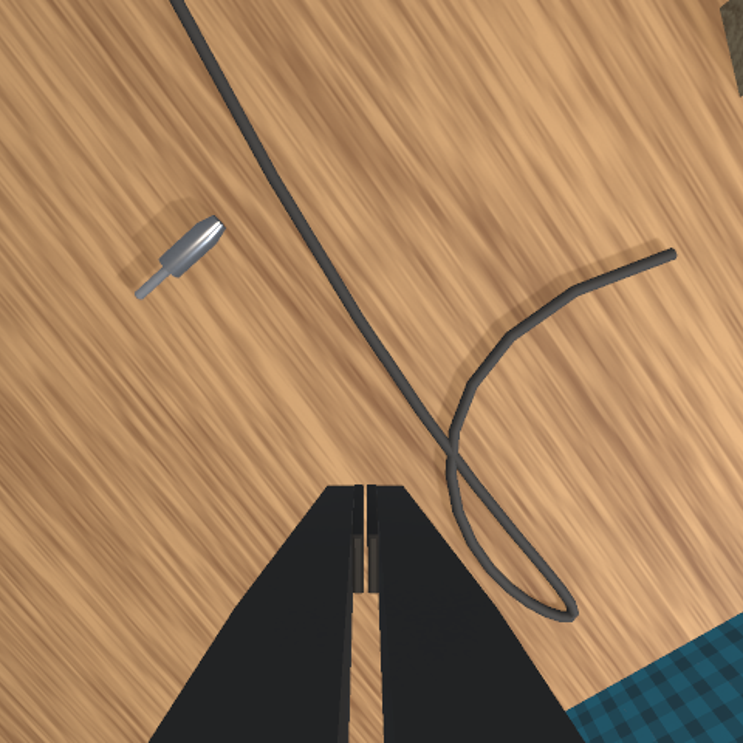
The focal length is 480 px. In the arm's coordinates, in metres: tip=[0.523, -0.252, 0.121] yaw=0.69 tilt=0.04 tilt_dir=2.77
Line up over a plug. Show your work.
Plug: at (184, 253)
Going straight down, the gripper lands at: (368, 401)
Gap right in the image ≈ -0.071 m
Gap up in the image ≈ 0.061 m
Image right, in the arm's axes = (cos(yaw), sin(yaw)) = (cos(0.69), sin(0.69)) = (0.771, 0.637)
Image up, in the arm's axes = (-sin(yaw), cos(yaw)) = (-0.637, 0.771)
Move = gap right × image right + gap up × image up = -0.071 × (0.771, 0.637) + 0.061 × (-0.637, 0.771) = (-0.094, 0.002) m
New position = tip + move = (0.523, -0.252) + (-0.094, 0.002) = (0.429, -0.250) m
Distance to move = √((-0.094)² + 0.002²) = 0.094 m
Already lined up (within 0.02 m)? 0.094 ≥ 0.02, so no
